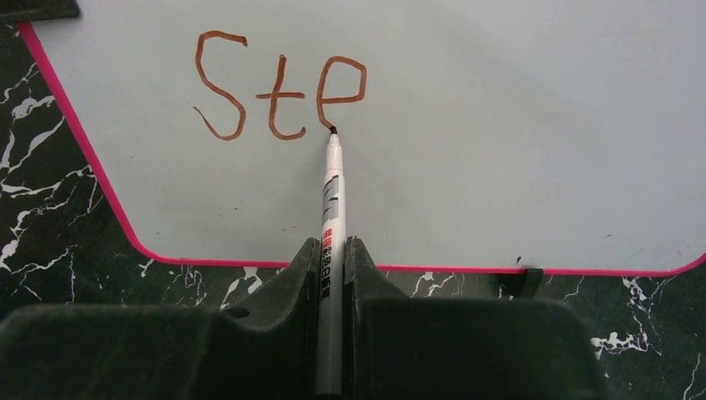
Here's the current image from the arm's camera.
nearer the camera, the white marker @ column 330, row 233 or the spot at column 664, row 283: white marker @ column 330, row 233
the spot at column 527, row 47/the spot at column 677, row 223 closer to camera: spot at column 527, row 47
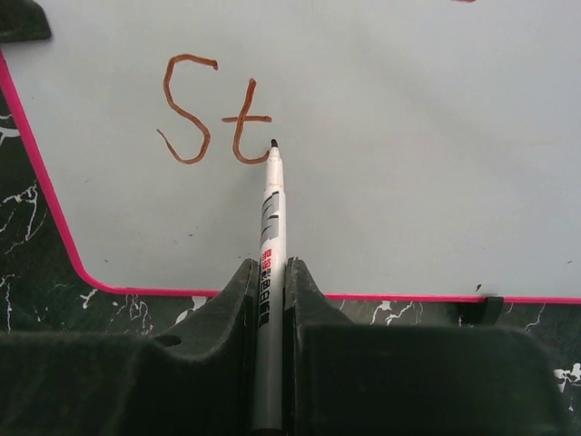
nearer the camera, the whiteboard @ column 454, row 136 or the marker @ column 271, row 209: marker
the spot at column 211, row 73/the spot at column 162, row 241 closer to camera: spot at column 211, row 73
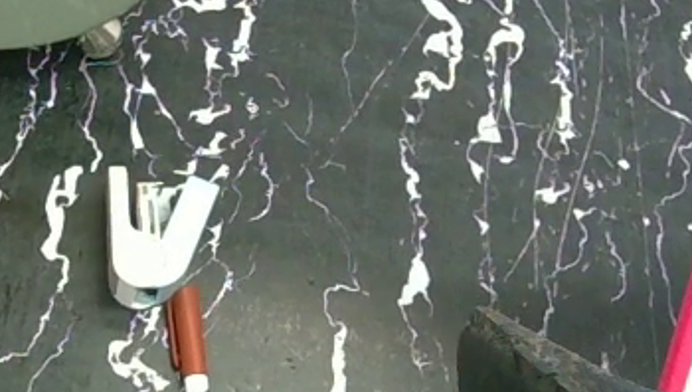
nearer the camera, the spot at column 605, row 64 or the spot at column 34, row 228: spot at column 34, row 228
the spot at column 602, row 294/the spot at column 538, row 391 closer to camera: spot at column 538, row 391
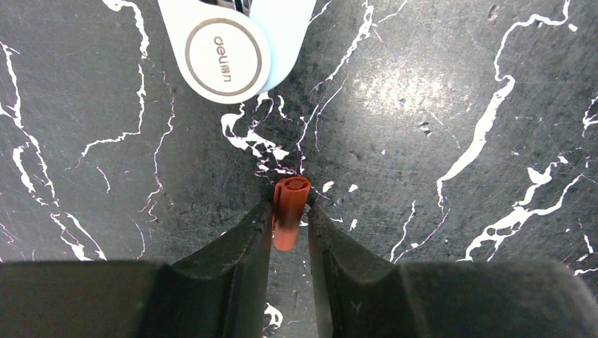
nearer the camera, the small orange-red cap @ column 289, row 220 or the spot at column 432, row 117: spot at column 432, row 117
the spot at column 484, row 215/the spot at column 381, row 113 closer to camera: spot at column 381, row 113
